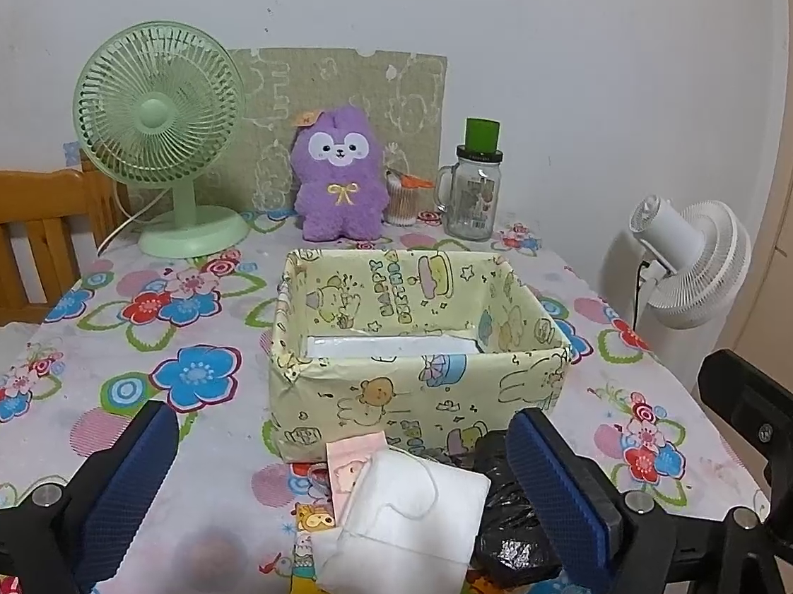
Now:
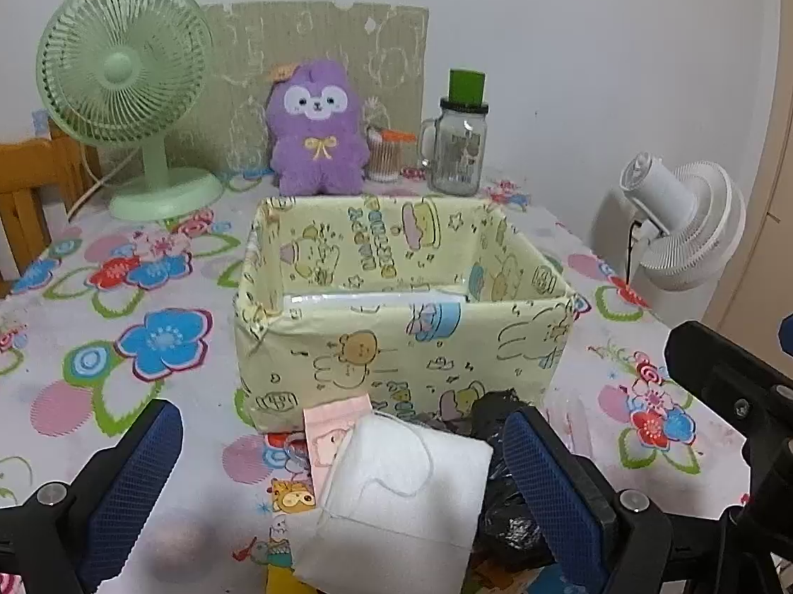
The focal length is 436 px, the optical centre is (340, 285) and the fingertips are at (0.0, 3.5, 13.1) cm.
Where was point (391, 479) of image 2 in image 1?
[401, 505]
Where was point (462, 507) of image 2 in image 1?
[462, 530]
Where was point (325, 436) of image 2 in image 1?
[345, 467]
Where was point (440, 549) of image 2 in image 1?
[442, 564]
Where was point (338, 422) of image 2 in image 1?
[357, 454]
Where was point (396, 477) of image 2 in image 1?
[406, 502]
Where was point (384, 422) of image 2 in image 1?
[397, 456]
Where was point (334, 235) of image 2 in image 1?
[356, 284]
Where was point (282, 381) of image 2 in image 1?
[309, 418]
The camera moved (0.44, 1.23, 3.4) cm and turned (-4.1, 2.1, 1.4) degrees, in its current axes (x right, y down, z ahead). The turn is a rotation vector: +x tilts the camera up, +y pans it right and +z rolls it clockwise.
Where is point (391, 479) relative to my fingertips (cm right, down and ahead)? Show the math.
Same point in image 1: (401, 505)
Lens distortion: too large to triangulate
Estimated depth ~ 17.3 cm
Right of the camera ~ 2.2 cm
Down from the camera ~ 8.3 cm
Offset = (right, down, depth) - fingertips = (2.2, 8.3, 17.3) - (0.0, 3.5, 13.1) = (2.2, 4.8, 4.2) cm
Between the fingers? no
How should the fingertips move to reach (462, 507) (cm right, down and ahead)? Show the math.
Same point in image 1: (462, 530)
Lens distortion: too large to triangulate
Estimated depth ~ 16.6 cm
Right of the camera ~ 5.3 cm
Down from the camera ~ 9.6 cm
Offset = (right, down, depth) - fingertips = (5.3, 9.6, 16.6) - (0.0, 3.5, 13.1) = (5.3, 6.1, 3.5) cm
Between the fingers? no
